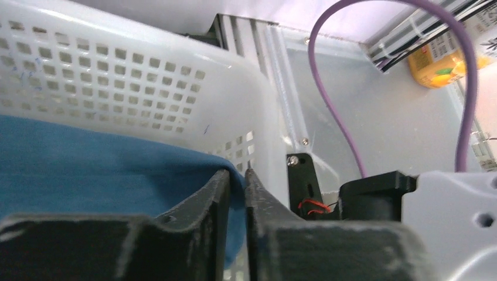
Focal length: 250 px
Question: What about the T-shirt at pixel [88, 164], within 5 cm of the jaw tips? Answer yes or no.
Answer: No

